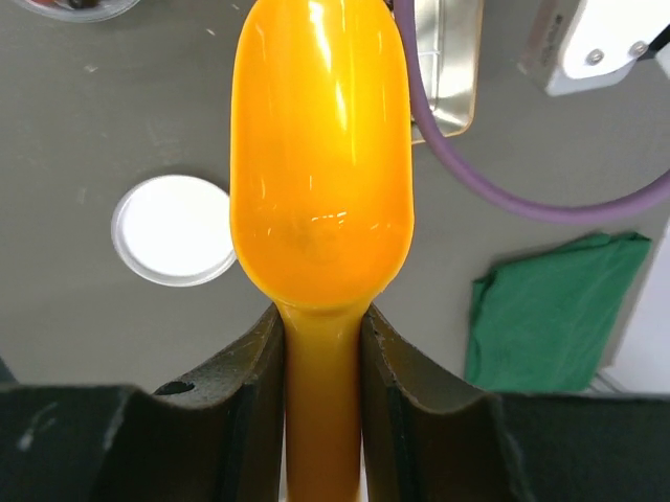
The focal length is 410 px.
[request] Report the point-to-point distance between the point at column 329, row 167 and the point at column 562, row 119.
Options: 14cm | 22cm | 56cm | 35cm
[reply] 35cm
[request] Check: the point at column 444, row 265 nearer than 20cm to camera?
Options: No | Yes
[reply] No
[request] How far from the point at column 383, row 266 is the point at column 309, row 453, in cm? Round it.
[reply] 6cm.
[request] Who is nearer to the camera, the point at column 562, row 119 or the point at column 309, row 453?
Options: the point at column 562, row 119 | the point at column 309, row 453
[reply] the point at column 309, row 453
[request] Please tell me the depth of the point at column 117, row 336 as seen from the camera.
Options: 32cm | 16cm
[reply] 32cm
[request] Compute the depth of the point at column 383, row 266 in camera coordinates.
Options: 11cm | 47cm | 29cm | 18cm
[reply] 11cm
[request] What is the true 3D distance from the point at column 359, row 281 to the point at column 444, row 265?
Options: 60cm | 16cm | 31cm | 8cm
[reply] 31cm
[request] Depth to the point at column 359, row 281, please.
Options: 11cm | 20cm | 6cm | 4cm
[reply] 11cm
